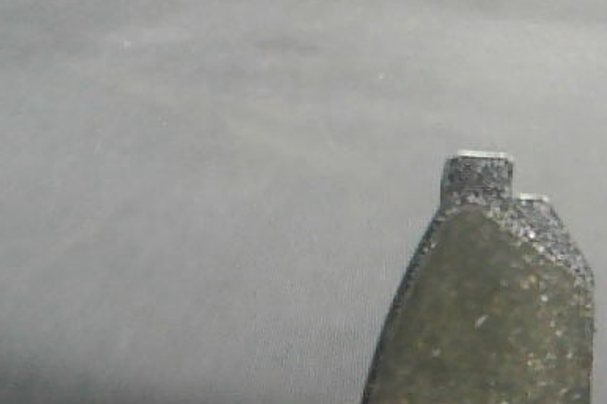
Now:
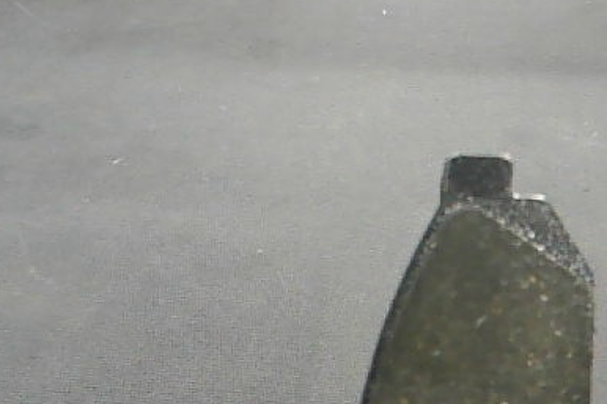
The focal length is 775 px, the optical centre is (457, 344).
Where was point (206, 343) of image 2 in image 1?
hidden
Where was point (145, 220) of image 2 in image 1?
[408, 116]
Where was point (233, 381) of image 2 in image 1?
hidden
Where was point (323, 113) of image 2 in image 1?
[541, 53]
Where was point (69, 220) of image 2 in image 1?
[352, 111]
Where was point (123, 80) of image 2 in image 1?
[377, 18]
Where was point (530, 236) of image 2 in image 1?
moved
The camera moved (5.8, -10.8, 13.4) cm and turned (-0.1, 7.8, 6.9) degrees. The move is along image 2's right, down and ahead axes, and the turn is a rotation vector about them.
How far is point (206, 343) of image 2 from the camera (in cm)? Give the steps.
Match in image 1: hidden, so can't triangulate
Estimated depth ~ 46.0 cm
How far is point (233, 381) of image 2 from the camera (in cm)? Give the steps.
Match in image 1: hidden, so can't triangulate
Estimated depth ~ 43.7 cm
